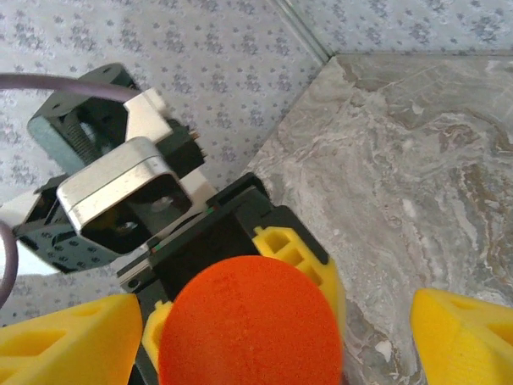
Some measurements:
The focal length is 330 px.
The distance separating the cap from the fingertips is 0.01 metres.
